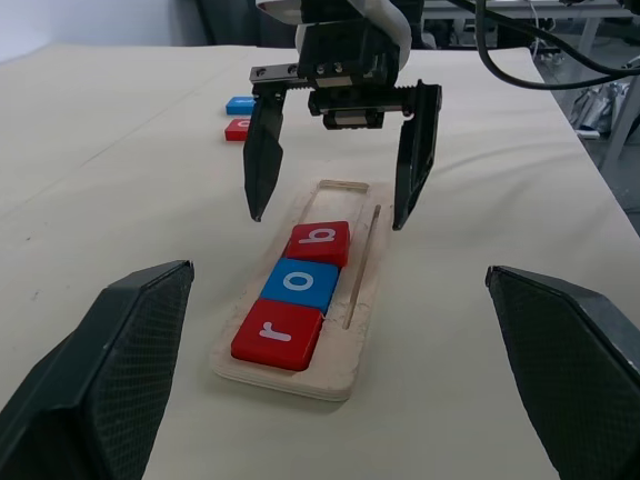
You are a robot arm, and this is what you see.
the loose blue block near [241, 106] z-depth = 17 in
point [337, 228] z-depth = 9 in
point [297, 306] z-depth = 7 in
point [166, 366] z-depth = 3 in
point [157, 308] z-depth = 3 in
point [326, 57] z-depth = 8 in
